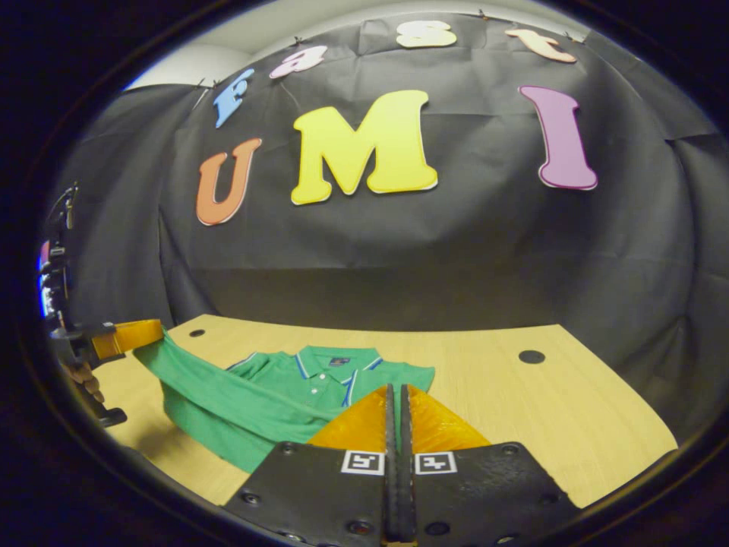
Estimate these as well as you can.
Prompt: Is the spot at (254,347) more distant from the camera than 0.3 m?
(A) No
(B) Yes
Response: B

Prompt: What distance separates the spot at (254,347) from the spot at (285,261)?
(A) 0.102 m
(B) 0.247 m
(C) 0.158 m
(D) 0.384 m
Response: B

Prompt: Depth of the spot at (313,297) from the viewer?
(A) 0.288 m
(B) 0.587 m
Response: B

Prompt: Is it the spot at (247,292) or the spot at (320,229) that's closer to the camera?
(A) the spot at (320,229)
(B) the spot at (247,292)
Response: A

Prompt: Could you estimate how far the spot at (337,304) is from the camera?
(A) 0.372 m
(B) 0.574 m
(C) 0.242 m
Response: B

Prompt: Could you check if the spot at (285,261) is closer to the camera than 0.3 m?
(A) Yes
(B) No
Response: B

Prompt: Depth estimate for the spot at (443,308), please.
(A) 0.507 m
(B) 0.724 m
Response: A

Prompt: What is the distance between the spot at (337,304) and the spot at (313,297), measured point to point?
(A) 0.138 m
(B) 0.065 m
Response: B

